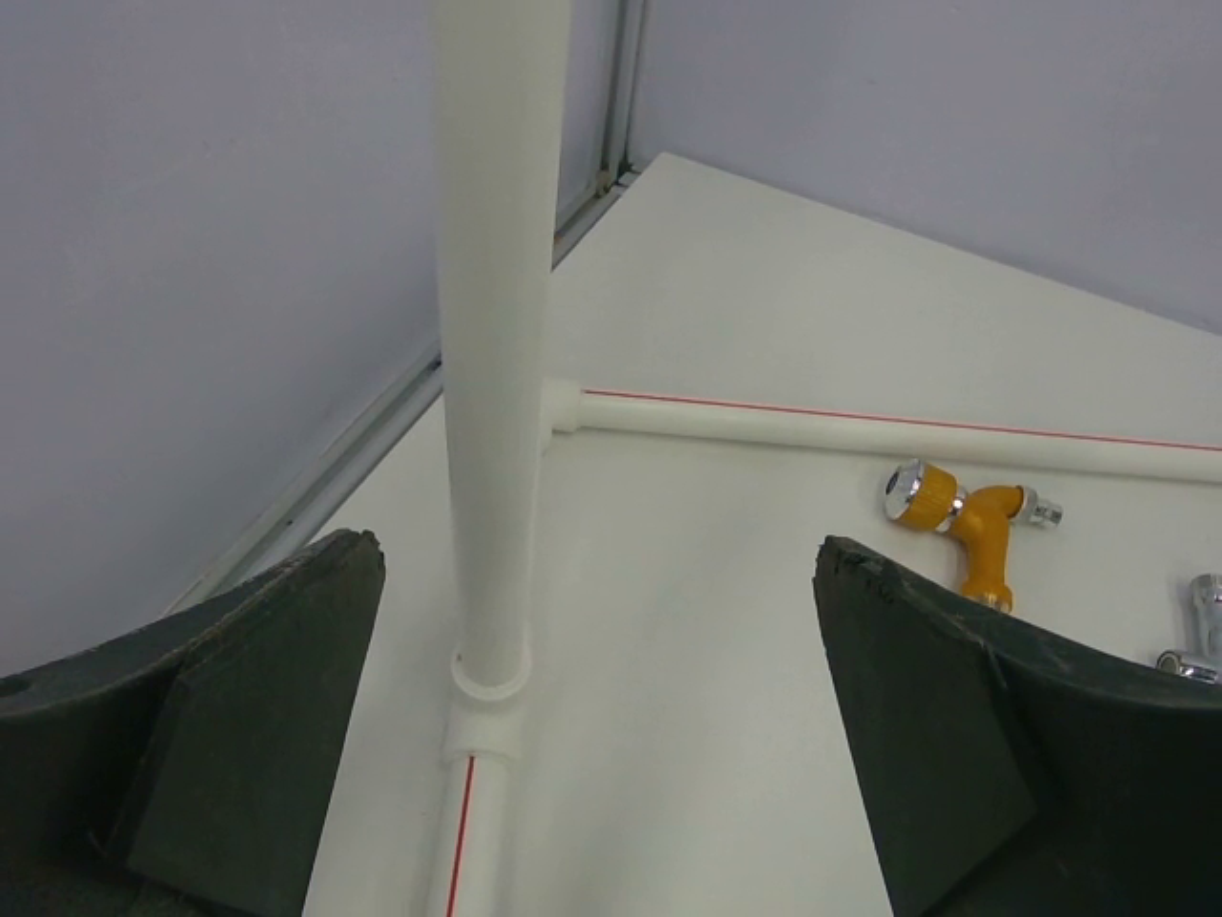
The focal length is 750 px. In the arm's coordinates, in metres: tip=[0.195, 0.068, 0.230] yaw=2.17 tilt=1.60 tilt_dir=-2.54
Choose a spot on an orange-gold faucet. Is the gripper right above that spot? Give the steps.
Orange-gold faucet: pixel (965, 522)
Where the gripper would land: (545, 852)
Error right in the picture ≈ 0.229 m
Error up in the picture ≈ 0.168 m
Picture right, in the arm's axes = (cos(yaw), sin(yaw)) = (cos(2.17), sin(2.17)) = (-0.564, 0.826)
Picture up, in the arm's axes = (-sin(yaw), cos(yaw)) = (-0.826, -0.564)
Move = error right × picture right + error up × picture up = 0.229 × (-0.564, 0.826) + 0.168 × (-0.826, -0.564) = (-0.268, 0.094) m
Target = tip + move = (0.195, 0.068) + (-0.268, 0.094) = (-0.073, 0.162) m
Length of the move = √((-0.268)² + 0.094²) = 0.284 m
Lined up (within 0.02 m)? 0.284 ≥ 0.02, so no
